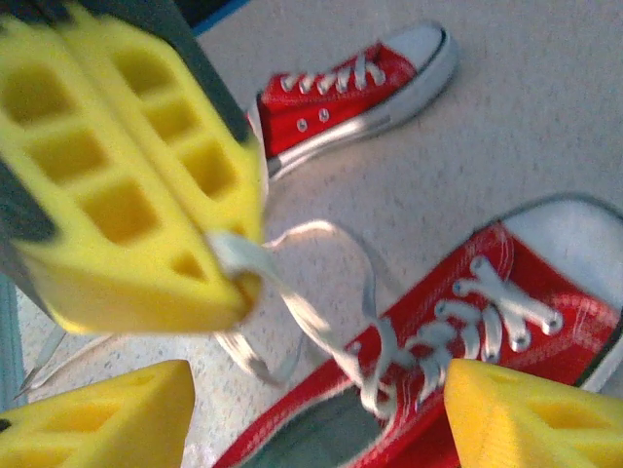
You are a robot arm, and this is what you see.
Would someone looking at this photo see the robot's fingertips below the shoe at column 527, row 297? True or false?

True

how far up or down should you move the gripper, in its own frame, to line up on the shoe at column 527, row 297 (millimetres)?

Down 33 mm

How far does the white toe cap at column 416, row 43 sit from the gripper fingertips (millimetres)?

301 mm

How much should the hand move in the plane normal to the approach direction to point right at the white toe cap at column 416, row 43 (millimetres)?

Right 82 mm / up 78 mm

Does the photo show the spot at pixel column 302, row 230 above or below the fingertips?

Above

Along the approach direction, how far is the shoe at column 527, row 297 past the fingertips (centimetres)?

8.1 cm

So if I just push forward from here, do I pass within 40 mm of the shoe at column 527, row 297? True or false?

False

